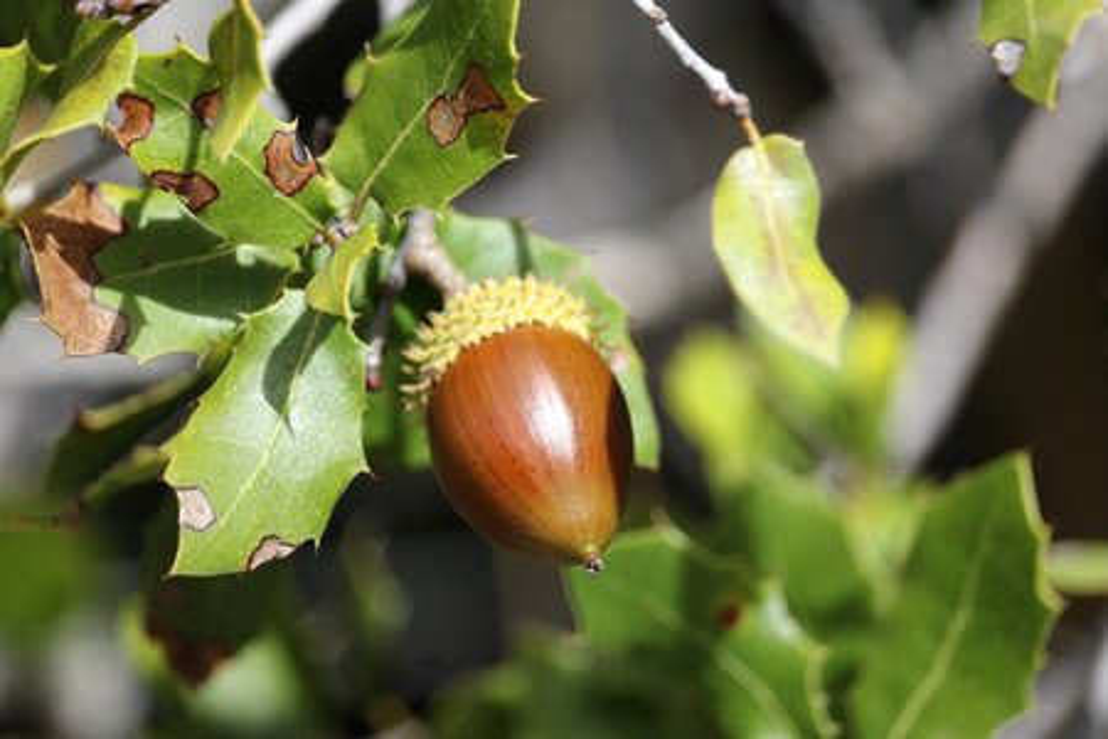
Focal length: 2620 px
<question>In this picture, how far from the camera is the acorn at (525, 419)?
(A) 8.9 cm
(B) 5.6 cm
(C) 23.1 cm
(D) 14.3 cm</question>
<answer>(C) 23.1 cm</answer>
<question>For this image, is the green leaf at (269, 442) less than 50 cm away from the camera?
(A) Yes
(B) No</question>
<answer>(A) Yes</answer>
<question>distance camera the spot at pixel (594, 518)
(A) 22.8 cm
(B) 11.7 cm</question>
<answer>(A) 22.8 cm</answer>
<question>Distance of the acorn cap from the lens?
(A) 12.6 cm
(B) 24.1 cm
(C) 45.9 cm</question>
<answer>(B) 24.1 cm</answer>
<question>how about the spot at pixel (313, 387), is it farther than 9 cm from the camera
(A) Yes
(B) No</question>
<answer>(A) Yes</answer>
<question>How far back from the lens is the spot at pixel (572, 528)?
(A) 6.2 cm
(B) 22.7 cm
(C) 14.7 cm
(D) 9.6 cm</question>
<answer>(B) 22.7 cm</answer>
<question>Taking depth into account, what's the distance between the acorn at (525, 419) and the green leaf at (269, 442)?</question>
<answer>2.3 cm.</answer>
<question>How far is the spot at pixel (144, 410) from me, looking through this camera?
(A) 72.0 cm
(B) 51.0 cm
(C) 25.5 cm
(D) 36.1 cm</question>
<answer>(C) 25.5 cm</answer>
